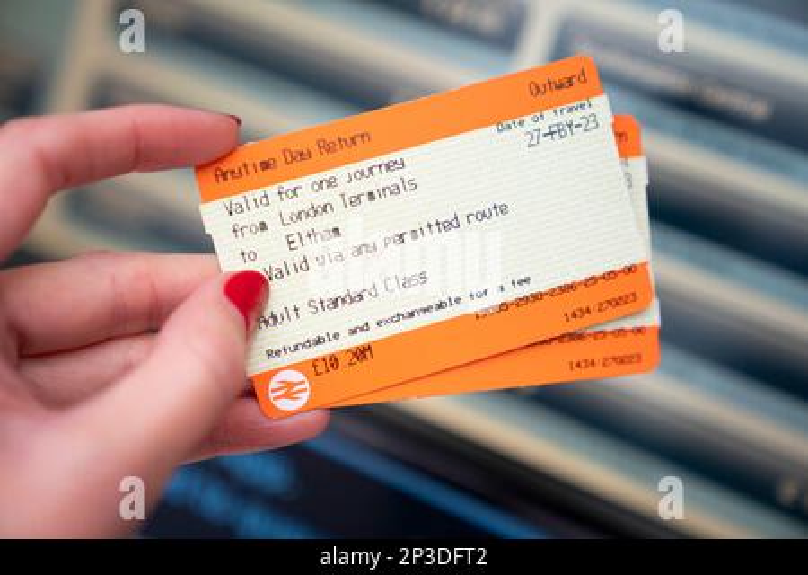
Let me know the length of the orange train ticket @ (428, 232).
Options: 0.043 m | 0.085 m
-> 0.085 m
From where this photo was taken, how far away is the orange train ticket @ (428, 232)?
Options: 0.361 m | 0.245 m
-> 0.245 m
